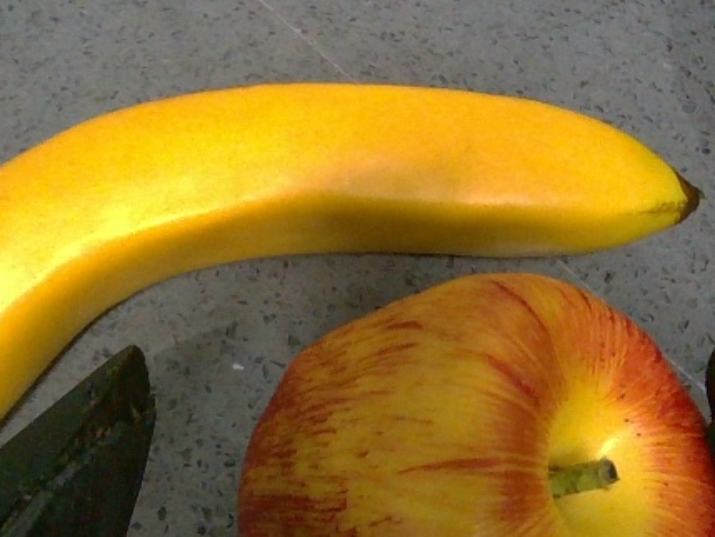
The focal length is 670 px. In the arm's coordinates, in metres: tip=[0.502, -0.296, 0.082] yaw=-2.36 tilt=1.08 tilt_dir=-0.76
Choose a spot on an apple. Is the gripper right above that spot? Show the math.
Apple: pixel (487, 459)
Where the gripper would land: (412, 356)
Error right in the image ≈ 0.007 m
Error up in the image ≈ -0.018 m
Image right, in the arm's axes = (cos(yaw), sin(yaw)) = (cos(-2.36), sin(-2.36)) = (-0.710, -0.704)
Image up, in the arm's axes = (-sin(yaw), cos(yaw)) = (0.704, -0.710)
Move = error right · image right + error up · image up = 0.007 · (-0.710, -0.704) + (-0.018) · (0.704, -0.710) = (-0.018, 0.008) m
New position = tip + move = (0.502, -0.296) + (-0.018, 0.008) = (0.484, -0.288) m
Distance to move = √((-0.018)² + 0.008²) = 0.01970 m
Lined up (within 0.02 m)? 0.01970 < 0.02, so yes
